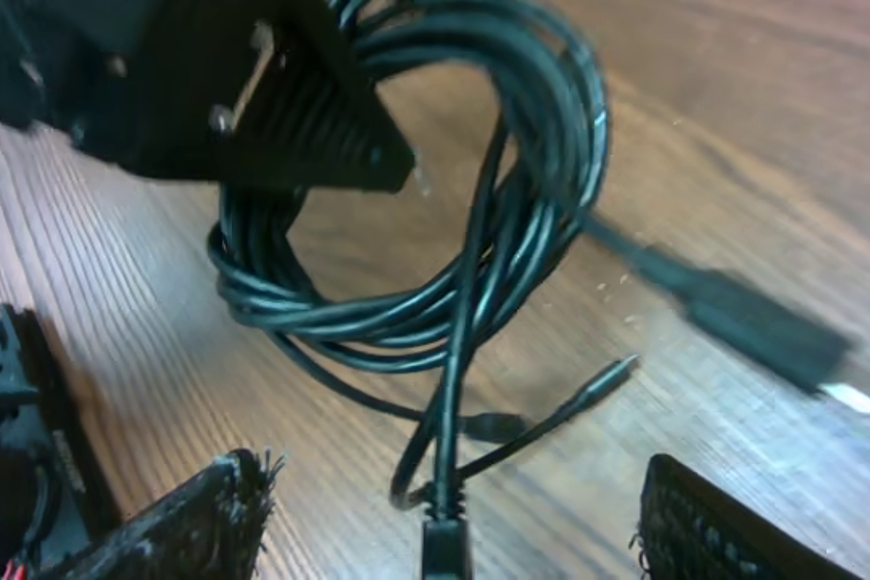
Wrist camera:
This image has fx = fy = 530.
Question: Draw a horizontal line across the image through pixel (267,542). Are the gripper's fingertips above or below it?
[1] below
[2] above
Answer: 2

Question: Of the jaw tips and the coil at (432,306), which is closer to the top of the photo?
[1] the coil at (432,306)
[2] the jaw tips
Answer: 1

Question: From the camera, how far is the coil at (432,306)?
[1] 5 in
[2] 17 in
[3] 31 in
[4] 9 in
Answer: 1

